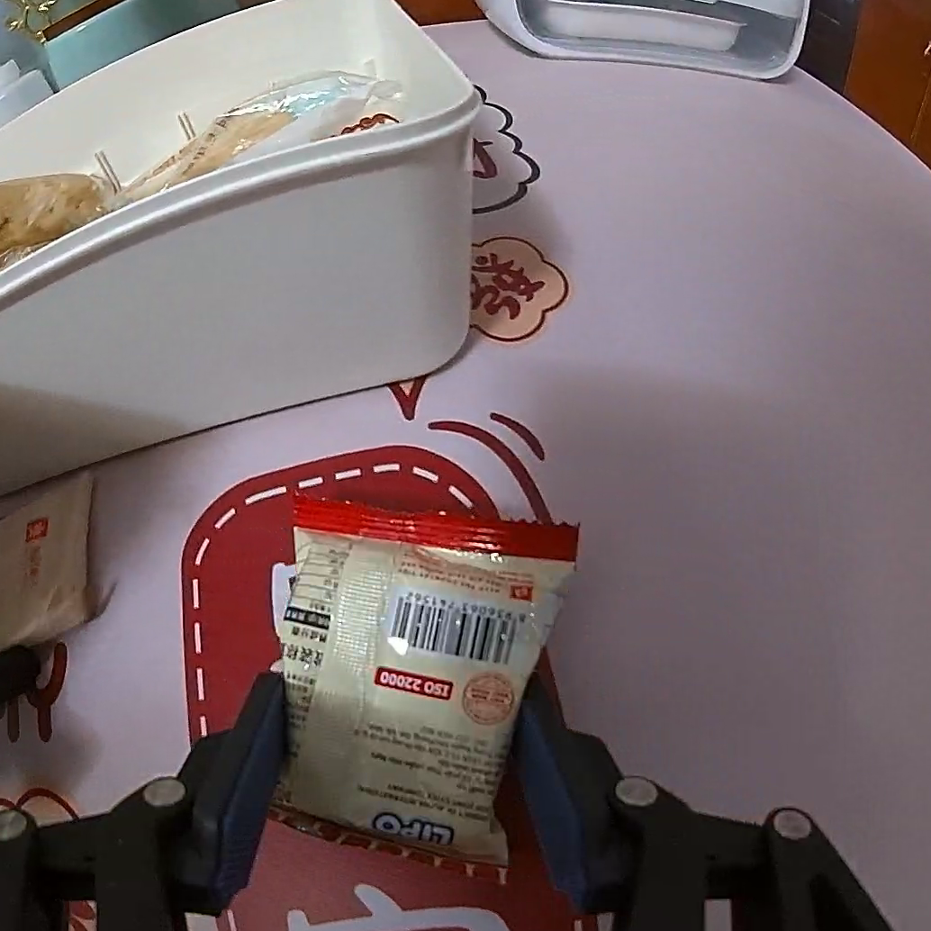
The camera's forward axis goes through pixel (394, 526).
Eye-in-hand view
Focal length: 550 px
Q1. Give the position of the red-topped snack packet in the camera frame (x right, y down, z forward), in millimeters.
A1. (6, 27, 113)

